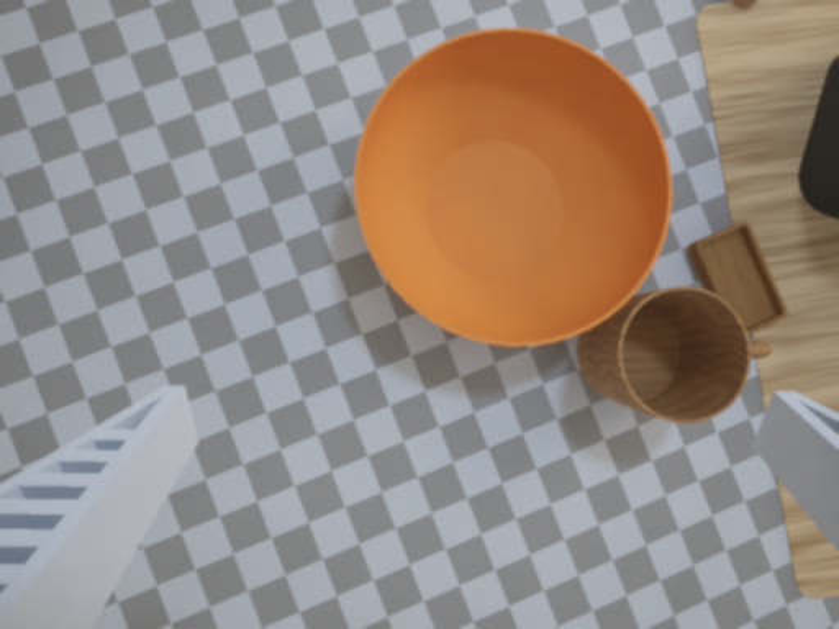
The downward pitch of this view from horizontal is 85°.
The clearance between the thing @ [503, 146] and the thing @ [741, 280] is 6.2 centimeters.
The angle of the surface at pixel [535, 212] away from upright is 90°.
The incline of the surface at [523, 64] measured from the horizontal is 65°.
